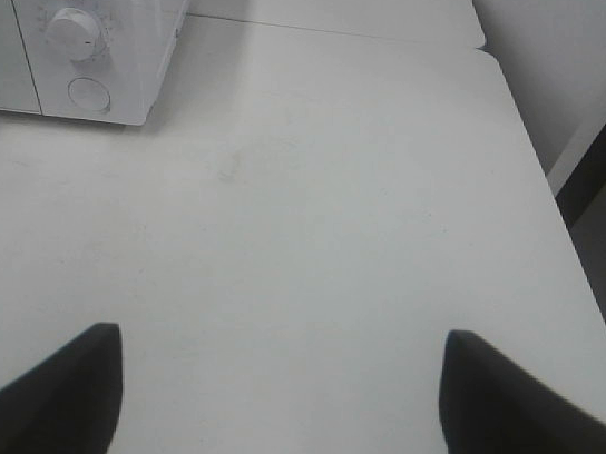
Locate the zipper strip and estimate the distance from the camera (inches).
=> Not found.
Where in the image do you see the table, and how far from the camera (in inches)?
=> (300, 197), 19.1 inches
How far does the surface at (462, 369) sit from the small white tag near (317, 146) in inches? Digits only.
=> Not in frame.
